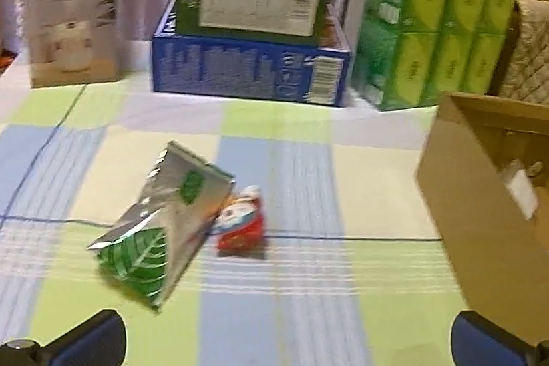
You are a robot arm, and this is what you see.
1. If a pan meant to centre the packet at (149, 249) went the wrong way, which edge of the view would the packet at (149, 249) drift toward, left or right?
left
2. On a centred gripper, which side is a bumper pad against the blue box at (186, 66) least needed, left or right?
right
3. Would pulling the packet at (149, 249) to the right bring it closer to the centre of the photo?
yes
